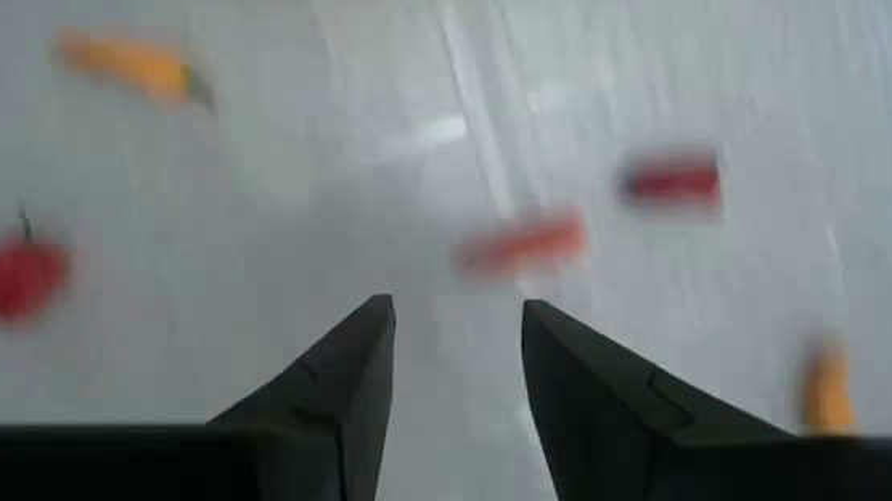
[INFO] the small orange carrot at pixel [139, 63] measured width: 2 cm.
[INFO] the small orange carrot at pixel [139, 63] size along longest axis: 7 cm.
